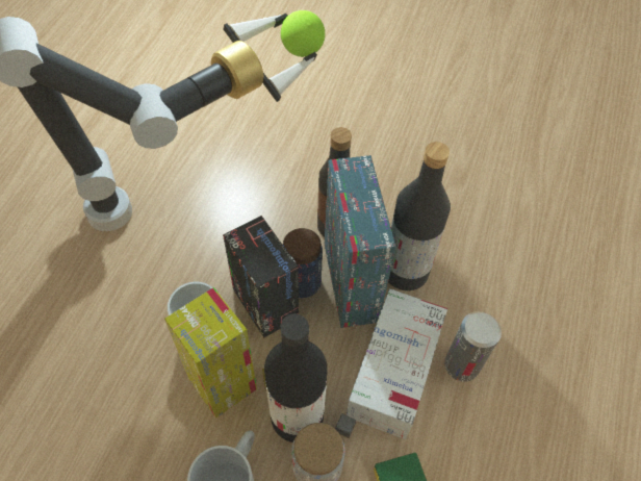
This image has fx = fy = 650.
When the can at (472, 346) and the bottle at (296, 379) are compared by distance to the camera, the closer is the bottle.
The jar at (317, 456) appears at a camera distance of 81.8 centimetres.
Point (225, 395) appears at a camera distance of 89.2 centimetres.
